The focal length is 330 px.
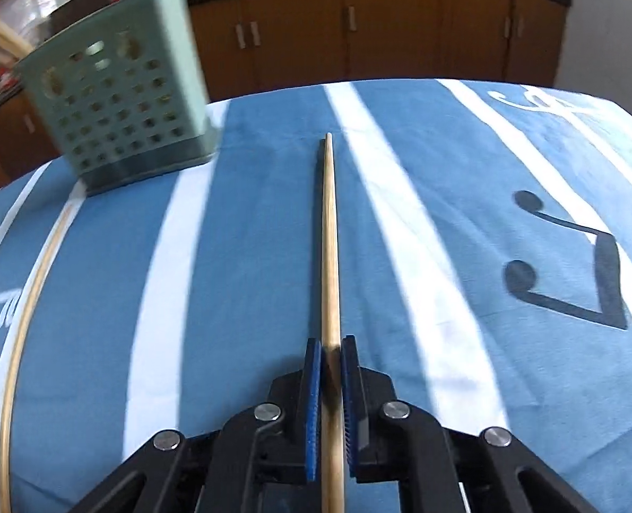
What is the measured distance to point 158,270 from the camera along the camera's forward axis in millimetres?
172

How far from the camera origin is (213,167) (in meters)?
0.234

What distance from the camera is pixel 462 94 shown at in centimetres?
29.4

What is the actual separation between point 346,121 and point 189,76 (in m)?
0.133

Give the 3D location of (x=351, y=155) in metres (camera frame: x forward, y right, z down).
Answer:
(0.223, 0.025, -0.071)

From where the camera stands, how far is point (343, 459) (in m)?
0.100

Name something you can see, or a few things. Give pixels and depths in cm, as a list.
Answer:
- pale green perforated holder [120, 97]: 18.3 cm

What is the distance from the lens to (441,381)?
4.60 inches

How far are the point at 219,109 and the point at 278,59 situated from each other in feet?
3.529

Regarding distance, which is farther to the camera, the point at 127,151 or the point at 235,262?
the point at 127,151

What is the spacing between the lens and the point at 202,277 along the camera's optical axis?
0.165 m

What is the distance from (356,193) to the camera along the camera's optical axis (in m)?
0.196

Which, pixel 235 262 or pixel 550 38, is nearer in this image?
pixel 235 262

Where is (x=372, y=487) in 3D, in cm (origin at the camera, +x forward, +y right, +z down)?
(9.4, 1.9, 8.2)

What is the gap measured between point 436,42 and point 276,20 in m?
0.686

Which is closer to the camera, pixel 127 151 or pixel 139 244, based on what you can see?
pixel 139 244

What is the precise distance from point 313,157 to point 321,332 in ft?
0.444

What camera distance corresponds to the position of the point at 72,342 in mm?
144
